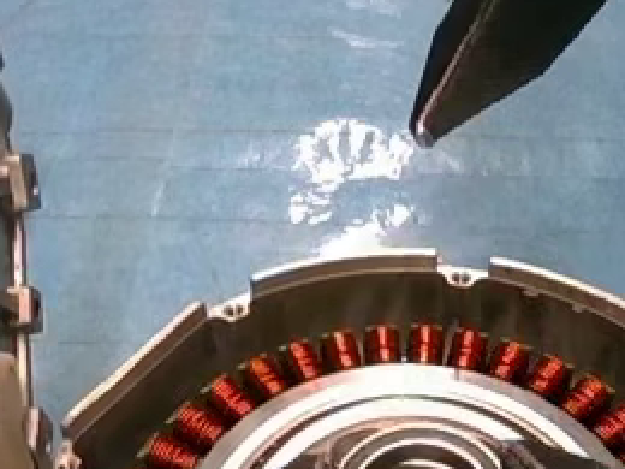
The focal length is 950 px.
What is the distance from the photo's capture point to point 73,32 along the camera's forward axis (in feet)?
0.823

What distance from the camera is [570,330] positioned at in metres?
0.119

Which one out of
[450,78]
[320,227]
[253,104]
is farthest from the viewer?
[253,104]

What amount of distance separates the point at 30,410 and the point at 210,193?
9.6cm

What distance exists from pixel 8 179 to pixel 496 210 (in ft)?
0.345

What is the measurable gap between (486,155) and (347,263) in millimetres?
90

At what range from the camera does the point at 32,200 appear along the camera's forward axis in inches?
4.81

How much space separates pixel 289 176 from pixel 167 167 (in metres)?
0.027

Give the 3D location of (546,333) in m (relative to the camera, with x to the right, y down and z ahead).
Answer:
(0.030, 0.013, 0.120)

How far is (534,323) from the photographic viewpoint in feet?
0.396

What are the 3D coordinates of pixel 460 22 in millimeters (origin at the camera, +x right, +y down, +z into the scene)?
(22, -31, 144)

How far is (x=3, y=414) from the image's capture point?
0.099 m

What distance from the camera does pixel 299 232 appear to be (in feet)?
0.616

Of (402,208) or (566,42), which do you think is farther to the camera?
(402,208)

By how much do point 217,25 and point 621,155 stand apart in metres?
0.109

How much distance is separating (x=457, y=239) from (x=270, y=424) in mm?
84

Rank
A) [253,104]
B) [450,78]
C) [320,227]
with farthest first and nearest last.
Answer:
[253,104] → [320,227] → [450,78]

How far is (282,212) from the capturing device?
0.633 ft

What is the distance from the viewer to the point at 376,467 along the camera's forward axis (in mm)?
101

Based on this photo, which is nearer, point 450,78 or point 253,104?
point 450,78

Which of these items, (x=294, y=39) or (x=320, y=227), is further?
(x=294, y=39)

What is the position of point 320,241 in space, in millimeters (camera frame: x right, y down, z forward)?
(2, 2, 185)

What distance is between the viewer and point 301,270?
0.124 m
